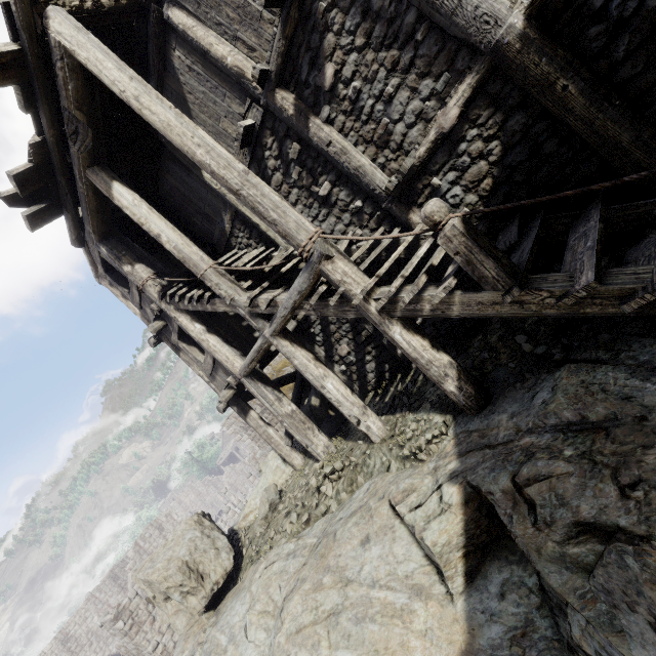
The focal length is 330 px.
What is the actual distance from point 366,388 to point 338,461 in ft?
9.38

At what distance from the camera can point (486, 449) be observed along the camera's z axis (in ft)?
13.0

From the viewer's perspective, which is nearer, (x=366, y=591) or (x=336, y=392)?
(x=366, y=591)

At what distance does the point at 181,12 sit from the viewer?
579 centimetres

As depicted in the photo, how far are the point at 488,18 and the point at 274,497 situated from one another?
1026 cm

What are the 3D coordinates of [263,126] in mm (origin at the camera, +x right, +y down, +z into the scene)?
(-1236, -3886, 6328)

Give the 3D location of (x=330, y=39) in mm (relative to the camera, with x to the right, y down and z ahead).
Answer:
(38, -4326, 4918)

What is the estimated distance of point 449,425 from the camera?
495cm

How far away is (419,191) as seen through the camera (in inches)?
215

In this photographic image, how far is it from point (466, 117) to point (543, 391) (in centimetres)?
375

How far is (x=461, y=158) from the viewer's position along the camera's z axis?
4.85 meters

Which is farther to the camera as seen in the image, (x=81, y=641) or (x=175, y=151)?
(x=81, y=641)

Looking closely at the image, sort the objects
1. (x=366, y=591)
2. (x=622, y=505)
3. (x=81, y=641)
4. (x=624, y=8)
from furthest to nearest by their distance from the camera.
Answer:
(x=81, y=641) → (x=366, y=591) → (x=624, y=8) → (x=622, y=505)

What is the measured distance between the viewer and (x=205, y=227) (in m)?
9.10

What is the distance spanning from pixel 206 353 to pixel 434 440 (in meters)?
6.28

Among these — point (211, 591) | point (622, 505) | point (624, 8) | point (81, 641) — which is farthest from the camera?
point (81, 641)

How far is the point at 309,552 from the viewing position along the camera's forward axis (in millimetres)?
5883

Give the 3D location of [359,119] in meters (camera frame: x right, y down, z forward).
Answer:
(0.51, -3.40, 5.34)

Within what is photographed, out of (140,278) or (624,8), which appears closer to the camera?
(624,8)

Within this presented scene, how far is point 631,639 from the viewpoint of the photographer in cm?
205

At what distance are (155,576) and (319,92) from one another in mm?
10607

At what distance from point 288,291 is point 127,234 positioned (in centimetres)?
726

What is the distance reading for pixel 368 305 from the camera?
4.49 metres
